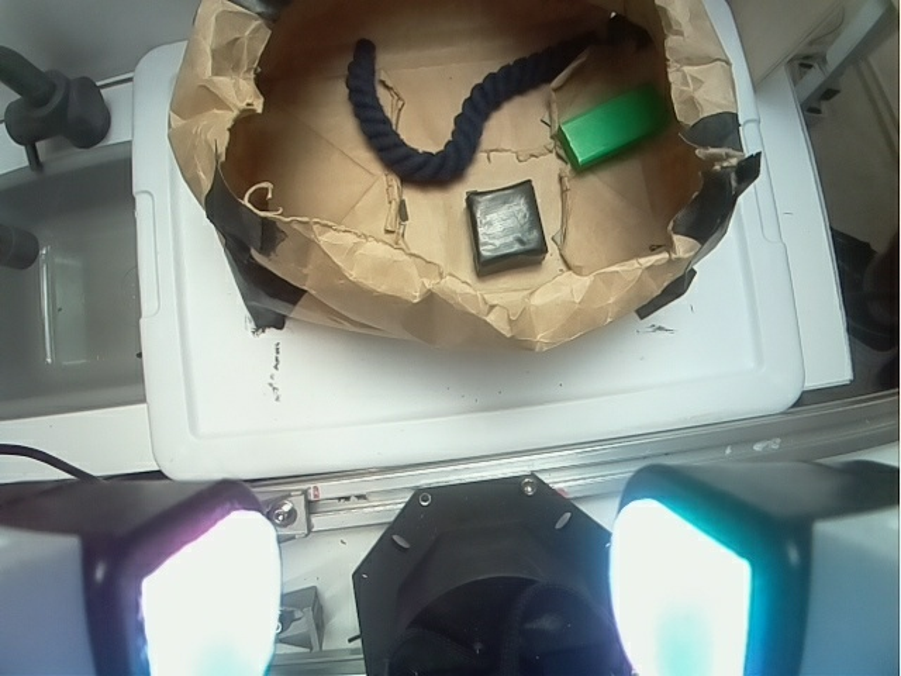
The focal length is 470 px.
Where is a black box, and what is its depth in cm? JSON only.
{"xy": [506, 226], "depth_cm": 26.9}
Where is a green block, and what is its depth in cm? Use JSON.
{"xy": [613, 128], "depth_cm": 27.1}
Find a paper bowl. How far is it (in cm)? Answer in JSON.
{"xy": [424, 290], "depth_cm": 16.8}
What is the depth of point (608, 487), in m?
0.27
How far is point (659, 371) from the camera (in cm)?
27.7
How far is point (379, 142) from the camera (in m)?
0.28
